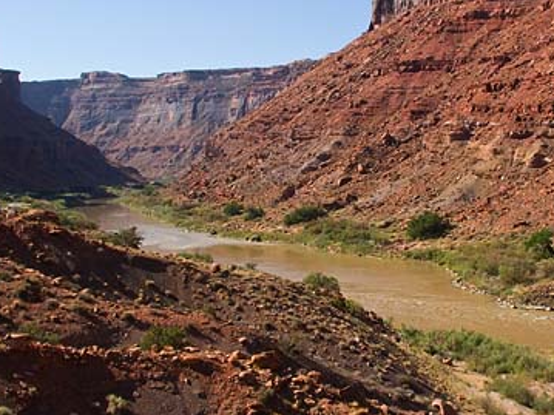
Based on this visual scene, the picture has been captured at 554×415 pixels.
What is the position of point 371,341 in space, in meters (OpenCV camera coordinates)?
(2.22, 3.15, 17.71)

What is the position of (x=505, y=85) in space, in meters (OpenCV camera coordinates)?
(19.02, -10.15, 61.43)

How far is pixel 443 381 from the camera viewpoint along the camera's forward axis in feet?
53.9

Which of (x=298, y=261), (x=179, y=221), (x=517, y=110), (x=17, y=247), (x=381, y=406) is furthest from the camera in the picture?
(x=179, y=221)

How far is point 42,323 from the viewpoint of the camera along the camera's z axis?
1332cm

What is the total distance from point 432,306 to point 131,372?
2024cm

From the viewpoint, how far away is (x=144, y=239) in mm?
55475

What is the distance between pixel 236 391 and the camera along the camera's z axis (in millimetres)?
10685

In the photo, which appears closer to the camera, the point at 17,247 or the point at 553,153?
the point at 17,247

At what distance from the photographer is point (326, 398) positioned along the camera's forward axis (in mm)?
11545

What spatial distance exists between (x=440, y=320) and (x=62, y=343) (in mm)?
16733

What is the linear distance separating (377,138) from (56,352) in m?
61.1

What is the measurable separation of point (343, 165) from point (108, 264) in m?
51.0

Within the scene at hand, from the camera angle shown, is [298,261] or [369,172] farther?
[369,172]

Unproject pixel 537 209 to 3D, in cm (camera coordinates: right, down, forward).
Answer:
(1558, 10, 4412)

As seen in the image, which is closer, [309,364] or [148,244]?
[309,364]

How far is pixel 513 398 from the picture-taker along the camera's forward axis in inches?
606

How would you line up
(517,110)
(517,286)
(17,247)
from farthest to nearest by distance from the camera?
(517,110), (517,286), (17,247)

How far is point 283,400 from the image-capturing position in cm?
1085

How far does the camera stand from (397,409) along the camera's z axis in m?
12.7

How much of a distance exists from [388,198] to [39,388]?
5036 centimetres

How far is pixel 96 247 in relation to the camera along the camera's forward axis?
19.1 m

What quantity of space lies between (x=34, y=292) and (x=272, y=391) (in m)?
5.67
